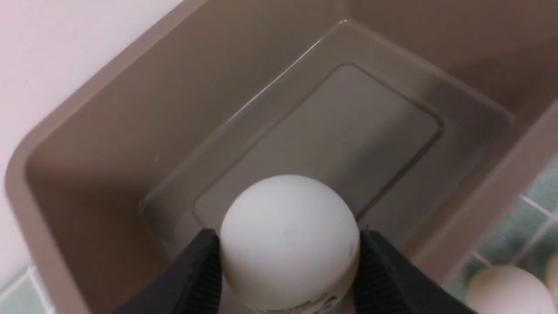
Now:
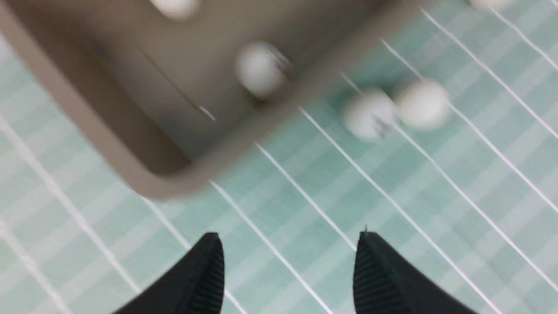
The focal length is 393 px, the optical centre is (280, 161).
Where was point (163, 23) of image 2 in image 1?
[218, 180]
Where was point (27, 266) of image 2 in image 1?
out of view
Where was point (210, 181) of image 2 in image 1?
out of view
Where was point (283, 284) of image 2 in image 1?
out of view
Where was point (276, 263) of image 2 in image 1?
out of view
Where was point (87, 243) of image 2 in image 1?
out of view
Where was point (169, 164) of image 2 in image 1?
out of view
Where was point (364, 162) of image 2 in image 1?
out of view
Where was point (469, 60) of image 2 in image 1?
out of view
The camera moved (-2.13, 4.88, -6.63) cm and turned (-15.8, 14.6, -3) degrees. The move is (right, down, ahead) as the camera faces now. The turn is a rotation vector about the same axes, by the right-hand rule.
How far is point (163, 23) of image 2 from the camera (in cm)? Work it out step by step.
In image 1: (218, 180)
Lens distortion: small
Corrected for the turn = (218, 180) rotated by (15.8, -14.6, 3) degrees = (107, 60)
Parallax in x = 107 − 163 = -56 px
Pixels from centre = 107 − 280 = -173 px
Depth = (focal length × move right − pixels from centre × move ahead) ÷ parallax = (393 × (-2.13) − (-173) × (-6.63)) ÷ (-56) = (-837.09 − 1146.99) ÷ (-56) = -1984.08 ÷ (-56) = 35.4 cm
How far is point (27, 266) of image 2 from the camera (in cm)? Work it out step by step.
In image 1: out of view, so can't triangulate
Depth ≈ 30.7 cm
